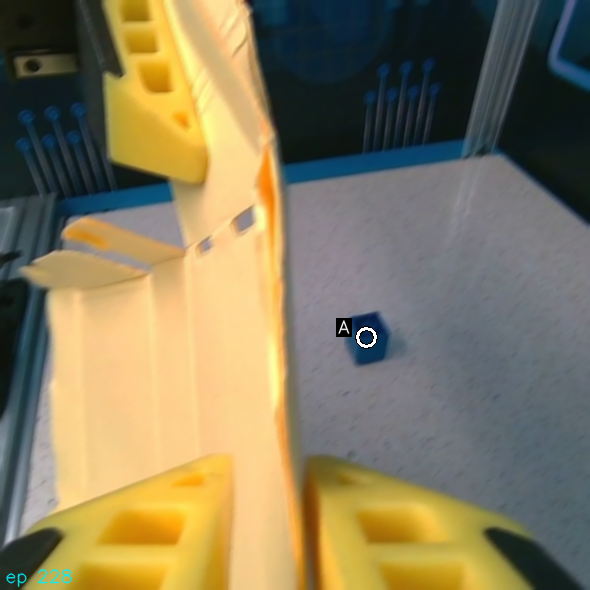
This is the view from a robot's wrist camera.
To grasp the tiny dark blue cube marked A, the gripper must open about 1.8 inches.
